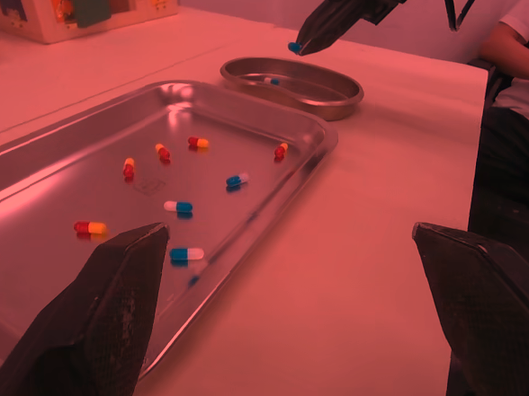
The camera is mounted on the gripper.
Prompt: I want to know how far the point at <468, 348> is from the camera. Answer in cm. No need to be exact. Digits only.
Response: 8

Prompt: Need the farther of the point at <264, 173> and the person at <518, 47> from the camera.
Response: person at <518, 47>

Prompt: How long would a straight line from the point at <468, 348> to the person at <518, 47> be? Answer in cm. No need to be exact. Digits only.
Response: 131

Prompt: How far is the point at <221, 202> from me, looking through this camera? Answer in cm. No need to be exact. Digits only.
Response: 27

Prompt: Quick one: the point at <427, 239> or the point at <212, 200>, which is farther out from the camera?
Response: point at <212, 200>

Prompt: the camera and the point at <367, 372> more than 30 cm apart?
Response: No.

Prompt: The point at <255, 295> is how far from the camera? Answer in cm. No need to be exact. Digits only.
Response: 20

